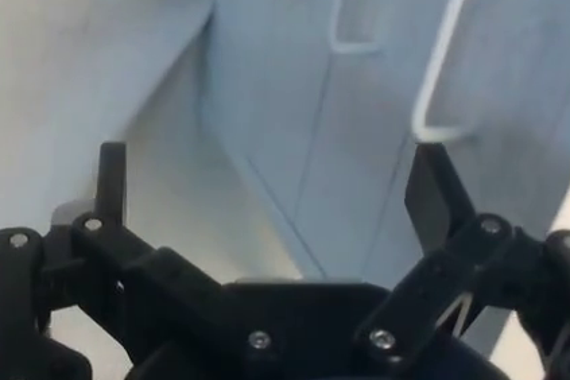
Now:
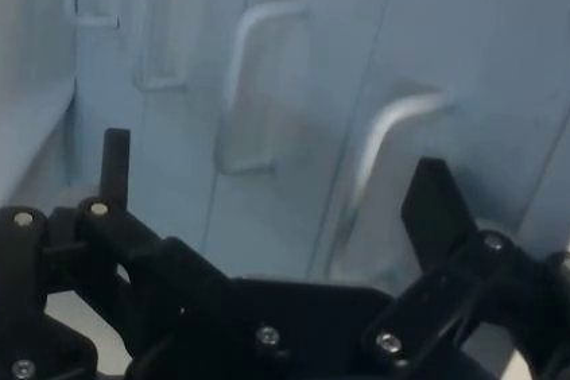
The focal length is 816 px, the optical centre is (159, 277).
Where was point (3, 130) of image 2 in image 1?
[142, 44]
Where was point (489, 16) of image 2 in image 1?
out of view
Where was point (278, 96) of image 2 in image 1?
out of view
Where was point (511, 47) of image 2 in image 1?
out of view
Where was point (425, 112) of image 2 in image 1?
out of view
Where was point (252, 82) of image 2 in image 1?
out of view
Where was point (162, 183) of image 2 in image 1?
[280, 88]
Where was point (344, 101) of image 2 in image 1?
out of view
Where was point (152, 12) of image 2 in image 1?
out of view
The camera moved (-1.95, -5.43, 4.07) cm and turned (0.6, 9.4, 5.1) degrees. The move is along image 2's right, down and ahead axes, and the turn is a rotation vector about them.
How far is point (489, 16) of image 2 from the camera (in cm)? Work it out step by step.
Same point in image 1: out of view, so can't triangulate
Estimated depth: about 21.8 cm
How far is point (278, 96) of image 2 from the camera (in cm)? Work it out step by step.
Same point in image 1: out of view, so can't triangulate
Estimated depth: about 30.8 cm
